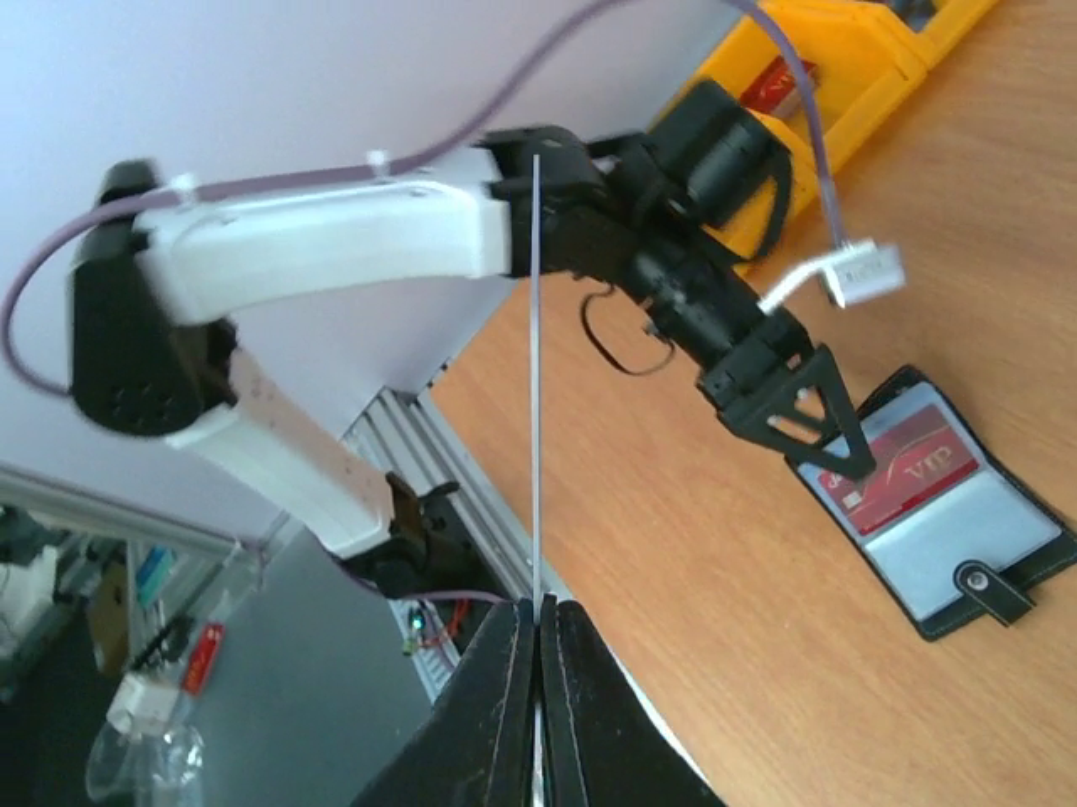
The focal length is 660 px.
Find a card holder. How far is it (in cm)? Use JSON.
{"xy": [1010, 525], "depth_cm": 39.7}
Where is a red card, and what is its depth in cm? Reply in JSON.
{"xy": [904, 473], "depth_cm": 43.8}
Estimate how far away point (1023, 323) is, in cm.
44.7
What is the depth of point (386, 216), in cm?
33.3
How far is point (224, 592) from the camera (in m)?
0.91
